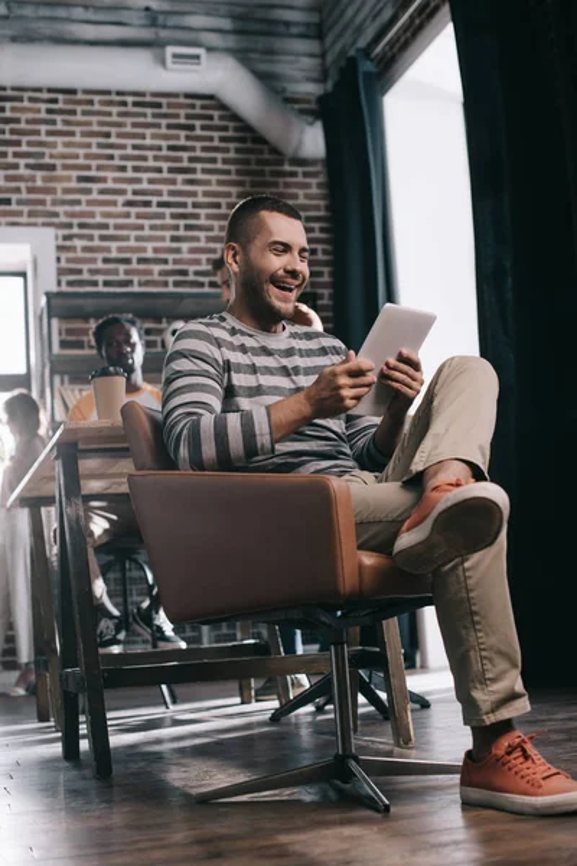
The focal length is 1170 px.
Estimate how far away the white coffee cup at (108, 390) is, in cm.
339.6
